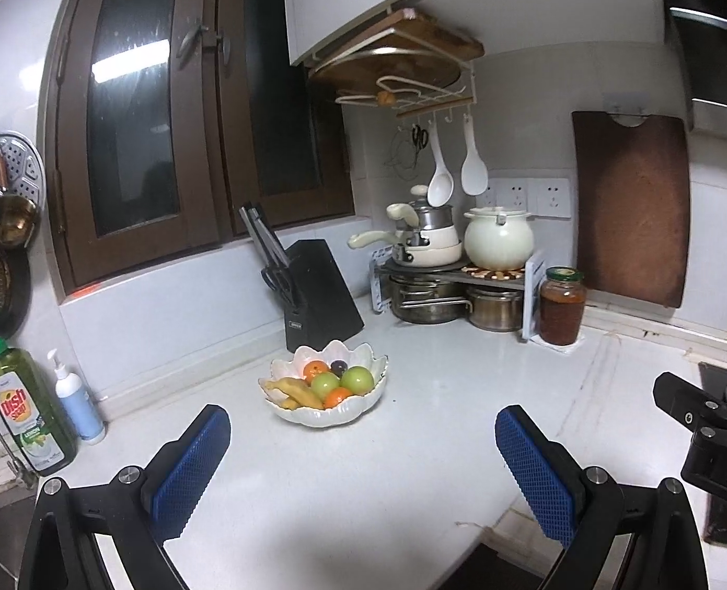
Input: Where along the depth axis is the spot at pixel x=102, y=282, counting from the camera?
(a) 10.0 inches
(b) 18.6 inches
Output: (b)
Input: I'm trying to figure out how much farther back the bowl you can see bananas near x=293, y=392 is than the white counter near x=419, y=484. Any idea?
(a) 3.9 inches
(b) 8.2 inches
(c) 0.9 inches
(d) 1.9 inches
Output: (a)
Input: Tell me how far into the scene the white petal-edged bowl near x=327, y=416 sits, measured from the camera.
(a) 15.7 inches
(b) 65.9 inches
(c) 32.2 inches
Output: (a)
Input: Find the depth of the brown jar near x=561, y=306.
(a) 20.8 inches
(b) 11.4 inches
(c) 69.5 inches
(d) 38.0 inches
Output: (a)
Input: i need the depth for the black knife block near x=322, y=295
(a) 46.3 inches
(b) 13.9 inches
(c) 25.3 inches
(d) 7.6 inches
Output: (c)
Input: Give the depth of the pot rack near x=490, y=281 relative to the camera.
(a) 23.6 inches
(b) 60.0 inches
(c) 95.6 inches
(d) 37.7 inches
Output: (a)
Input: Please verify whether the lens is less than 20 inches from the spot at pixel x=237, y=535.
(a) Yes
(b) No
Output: (a)
